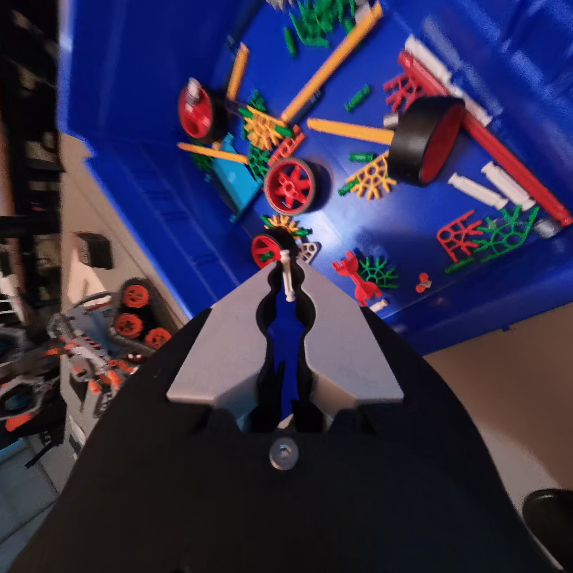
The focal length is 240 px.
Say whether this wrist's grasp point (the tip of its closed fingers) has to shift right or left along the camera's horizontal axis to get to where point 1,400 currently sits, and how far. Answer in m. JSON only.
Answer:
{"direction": "left", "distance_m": 0.318}

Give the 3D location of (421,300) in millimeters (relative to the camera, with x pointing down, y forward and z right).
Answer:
(11, 182, 102)

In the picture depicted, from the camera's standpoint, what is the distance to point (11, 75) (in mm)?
1098

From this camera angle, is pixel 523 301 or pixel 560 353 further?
pixel 560 353

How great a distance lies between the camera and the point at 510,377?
0.169 meters

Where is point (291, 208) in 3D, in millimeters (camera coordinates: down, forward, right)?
(-70, 214, 5)

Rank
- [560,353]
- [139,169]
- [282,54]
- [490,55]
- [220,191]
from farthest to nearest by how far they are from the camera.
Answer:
[220,191], [139,169], [282,54], [560,353], [490,55]

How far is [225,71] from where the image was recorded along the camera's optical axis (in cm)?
20.8

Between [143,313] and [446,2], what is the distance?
445 mm

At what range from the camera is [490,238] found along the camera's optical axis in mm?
149

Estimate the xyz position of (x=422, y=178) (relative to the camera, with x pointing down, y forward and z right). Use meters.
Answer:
(-0.060, 0.134, 0.076)

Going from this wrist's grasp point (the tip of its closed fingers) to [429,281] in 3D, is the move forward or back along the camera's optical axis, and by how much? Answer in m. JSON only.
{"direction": "forward", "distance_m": 0.023}

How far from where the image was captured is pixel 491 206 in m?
0.145

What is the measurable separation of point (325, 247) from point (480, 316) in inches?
4.72

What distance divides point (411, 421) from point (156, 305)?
40.7cm

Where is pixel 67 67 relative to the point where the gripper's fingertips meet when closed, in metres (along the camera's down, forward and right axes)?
(-0.131, 0.010, -0.147)

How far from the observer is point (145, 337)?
14.55 inches

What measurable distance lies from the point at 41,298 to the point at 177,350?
266.6cm

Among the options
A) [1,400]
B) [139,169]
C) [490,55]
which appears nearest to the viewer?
[490,55]

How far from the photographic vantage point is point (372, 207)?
18.1cm

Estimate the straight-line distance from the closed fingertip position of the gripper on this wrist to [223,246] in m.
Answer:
0.095

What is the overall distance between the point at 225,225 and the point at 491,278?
0.213m

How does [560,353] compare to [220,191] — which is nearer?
[560,353]

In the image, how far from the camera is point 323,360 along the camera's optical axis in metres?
0.073

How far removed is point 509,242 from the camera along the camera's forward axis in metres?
0.145

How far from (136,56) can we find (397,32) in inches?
7.05
